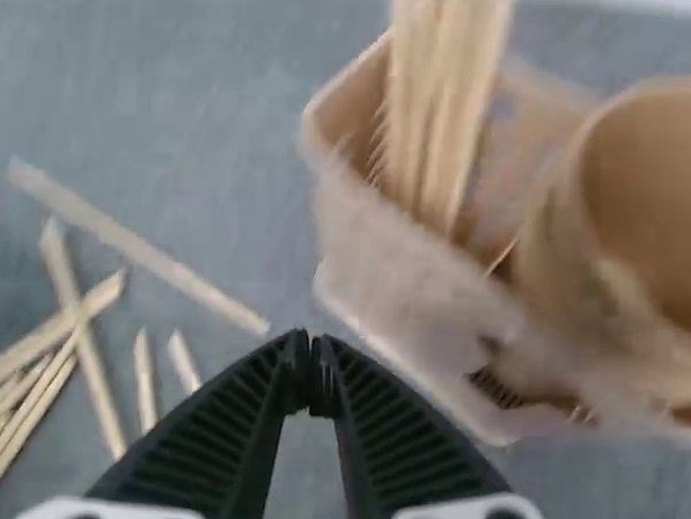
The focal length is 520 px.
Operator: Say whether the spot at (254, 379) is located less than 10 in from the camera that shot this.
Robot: Yes.
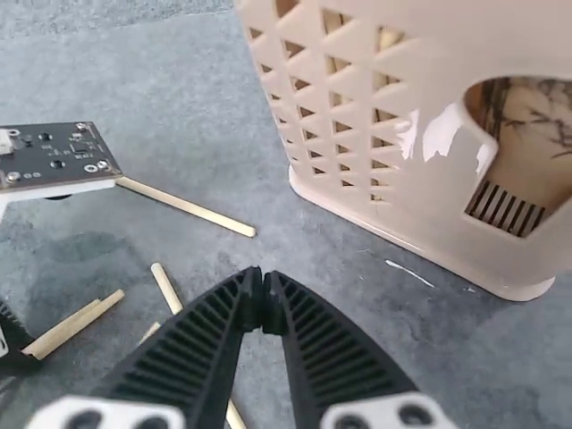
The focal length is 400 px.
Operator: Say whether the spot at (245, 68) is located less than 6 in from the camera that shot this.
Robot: No.
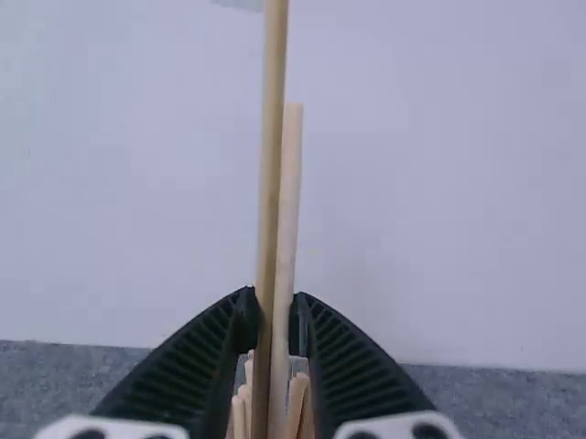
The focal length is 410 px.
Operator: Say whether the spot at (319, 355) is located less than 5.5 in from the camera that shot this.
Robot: Yes.
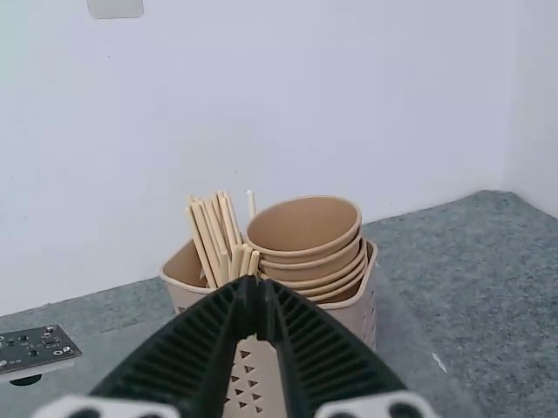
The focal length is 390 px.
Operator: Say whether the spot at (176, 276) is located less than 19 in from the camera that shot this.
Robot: Yes.
